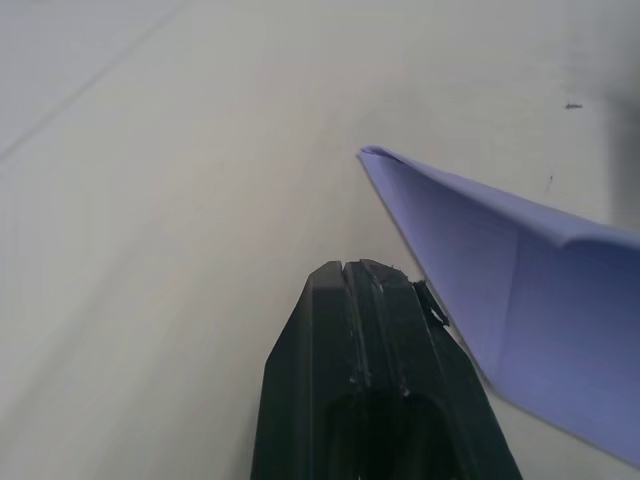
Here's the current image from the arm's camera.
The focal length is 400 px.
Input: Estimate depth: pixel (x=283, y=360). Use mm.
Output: Approximately 63 mm.
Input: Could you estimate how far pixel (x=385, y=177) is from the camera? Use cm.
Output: Approximately 14.3 cm.
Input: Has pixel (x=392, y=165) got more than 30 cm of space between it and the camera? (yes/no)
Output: No
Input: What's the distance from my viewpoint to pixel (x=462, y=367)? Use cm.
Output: Roughly 6.2 cm.
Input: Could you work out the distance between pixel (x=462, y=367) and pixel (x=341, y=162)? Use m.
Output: Around 0.111 m.
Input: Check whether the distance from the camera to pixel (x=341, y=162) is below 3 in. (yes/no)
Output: No
